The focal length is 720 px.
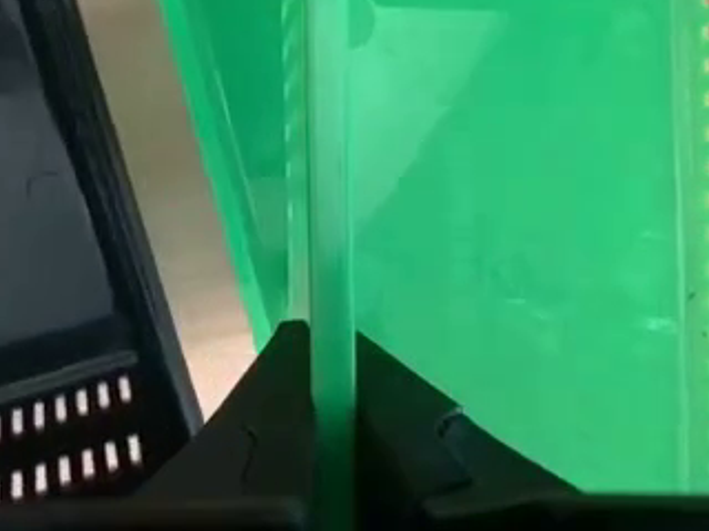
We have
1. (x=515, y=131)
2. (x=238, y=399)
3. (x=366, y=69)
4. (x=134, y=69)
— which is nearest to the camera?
(x=238, y=399)

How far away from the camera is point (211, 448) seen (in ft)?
0.22

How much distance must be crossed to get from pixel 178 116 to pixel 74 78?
10.5cm

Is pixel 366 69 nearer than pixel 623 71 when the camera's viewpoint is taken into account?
Yes

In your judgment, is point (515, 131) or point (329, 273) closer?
point (329, 273)

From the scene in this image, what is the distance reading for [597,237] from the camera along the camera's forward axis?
23.0 centimetres

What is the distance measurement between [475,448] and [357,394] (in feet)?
0.05

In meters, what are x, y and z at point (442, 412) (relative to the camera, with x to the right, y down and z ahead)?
(0.009, 0.015, 0.079)

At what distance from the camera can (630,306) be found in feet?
0.78

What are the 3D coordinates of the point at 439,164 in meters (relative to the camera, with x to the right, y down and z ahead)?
(0.023, -0.028, 0.207)

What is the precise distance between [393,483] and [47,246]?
0.676ft

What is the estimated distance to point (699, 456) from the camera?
249mm

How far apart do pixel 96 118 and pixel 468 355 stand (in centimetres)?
12.5

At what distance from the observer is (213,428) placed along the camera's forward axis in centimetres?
7.1

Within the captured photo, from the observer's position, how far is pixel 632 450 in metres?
0.24

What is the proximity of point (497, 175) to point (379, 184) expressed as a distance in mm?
37

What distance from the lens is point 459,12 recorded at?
0.666ft

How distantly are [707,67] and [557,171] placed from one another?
56 mm

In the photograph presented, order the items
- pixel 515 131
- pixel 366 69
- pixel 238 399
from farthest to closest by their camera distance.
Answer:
pixel 515 131
pixel 366 69
pixel 238 399

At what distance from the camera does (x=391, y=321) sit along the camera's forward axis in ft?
0.68

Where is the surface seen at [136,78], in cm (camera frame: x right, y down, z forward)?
(-7.6, -6.5, 24.2)

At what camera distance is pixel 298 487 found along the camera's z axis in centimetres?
6.1
